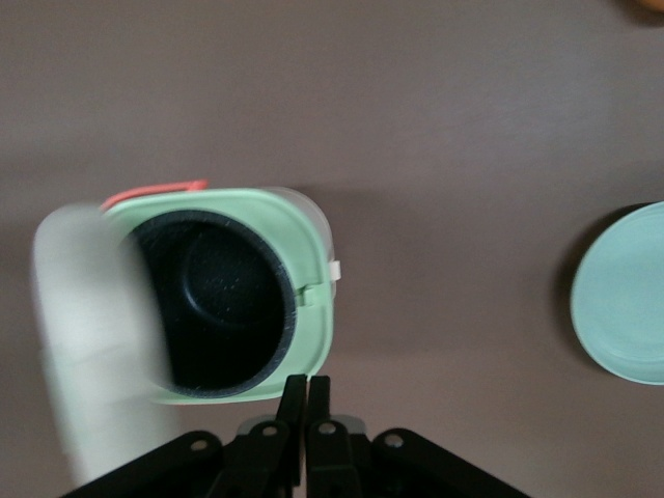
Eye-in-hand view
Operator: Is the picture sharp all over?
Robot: No, the white part at left is blurred
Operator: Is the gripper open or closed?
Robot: The gripper looks closed, or very nearly so.
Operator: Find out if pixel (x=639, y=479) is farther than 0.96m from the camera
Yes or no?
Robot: no
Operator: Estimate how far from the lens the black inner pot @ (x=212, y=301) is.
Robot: 0.314m
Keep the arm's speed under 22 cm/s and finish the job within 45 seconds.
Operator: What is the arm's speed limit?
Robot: 22 cm/s
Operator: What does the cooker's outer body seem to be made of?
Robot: Plastic, by the look of it
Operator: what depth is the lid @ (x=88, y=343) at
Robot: 0.223m
